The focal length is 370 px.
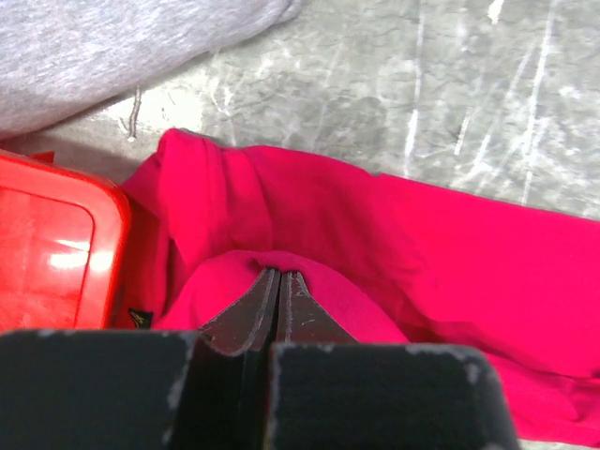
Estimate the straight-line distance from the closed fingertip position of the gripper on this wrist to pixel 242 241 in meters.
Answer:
0.08

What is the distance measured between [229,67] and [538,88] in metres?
0.23

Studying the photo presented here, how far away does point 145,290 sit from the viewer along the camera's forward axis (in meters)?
0.24

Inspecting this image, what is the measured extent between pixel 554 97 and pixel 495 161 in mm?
65

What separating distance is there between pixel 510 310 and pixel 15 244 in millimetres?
374

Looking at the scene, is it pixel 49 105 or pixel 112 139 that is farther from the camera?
pixel 112 139

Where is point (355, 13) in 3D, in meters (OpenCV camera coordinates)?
(0.037, -0.138, 0.234)

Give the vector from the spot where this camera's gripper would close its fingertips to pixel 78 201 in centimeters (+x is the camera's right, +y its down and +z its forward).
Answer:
(-9.1, -2.9, 1.1)

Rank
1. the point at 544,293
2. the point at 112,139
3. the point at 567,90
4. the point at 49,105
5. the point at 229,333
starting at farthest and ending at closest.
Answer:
the point at 544,293 > the point at 567,90 > the point at 112,139 > the point at 49,105 > the point at 229,333

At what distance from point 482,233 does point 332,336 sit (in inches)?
10.06

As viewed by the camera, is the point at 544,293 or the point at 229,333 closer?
the point at 229,333

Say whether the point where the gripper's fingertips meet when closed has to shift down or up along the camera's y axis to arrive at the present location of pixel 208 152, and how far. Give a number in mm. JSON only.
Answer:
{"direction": "up", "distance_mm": 60}

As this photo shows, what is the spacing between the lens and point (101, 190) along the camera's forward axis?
0.527 ft

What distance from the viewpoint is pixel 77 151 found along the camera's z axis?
225mm

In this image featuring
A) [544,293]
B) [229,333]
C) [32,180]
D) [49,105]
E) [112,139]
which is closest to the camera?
[229,333]

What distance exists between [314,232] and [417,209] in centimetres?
8.1

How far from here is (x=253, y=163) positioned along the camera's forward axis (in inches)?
8.89

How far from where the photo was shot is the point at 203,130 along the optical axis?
0.775 feet

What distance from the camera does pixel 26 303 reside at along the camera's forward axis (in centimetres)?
24.1

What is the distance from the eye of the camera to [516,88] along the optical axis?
0.27 meters

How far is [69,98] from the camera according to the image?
0.642 ft

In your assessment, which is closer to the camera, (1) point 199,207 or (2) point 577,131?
(1) point 199,207

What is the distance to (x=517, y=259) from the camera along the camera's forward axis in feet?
1.00

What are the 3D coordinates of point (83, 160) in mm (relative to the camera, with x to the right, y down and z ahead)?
(-134, -42, 227)

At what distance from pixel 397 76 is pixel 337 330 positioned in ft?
0.71

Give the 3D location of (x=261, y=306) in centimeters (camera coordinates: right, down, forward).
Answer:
(-1.0, 2.1, 9.7)

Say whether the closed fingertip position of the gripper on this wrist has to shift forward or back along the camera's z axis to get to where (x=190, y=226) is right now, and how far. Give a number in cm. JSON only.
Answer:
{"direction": "forward", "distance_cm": 5.8}
